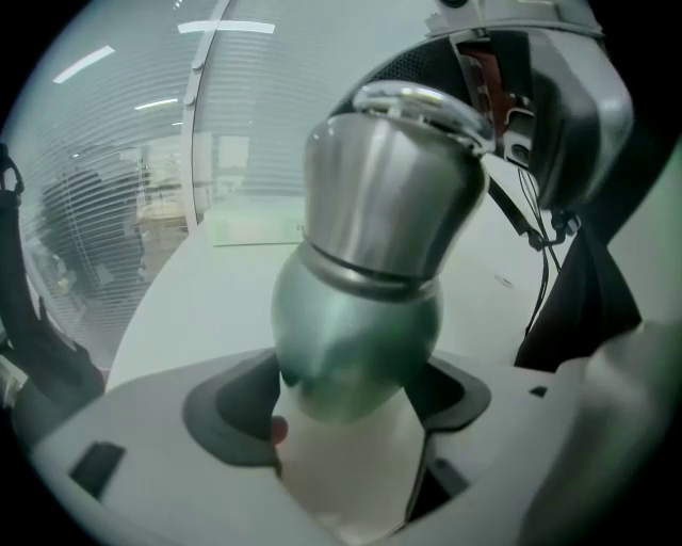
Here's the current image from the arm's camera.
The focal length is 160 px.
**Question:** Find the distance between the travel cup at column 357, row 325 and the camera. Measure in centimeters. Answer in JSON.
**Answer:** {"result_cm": 5.5}

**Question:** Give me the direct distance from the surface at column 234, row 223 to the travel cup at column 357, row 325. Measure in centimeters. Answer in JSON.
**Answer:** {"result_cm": 27.5}

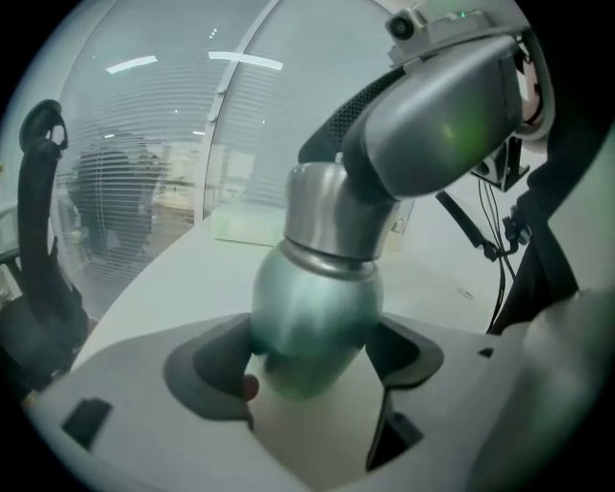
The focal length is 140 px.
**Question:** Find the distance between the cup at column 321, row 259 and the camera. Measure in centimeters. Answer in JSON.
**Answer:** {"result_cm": 6.0}

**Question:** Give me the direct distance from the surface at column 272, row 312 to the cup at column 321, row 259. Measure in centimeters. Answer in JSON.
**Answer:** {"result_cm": 3.7}

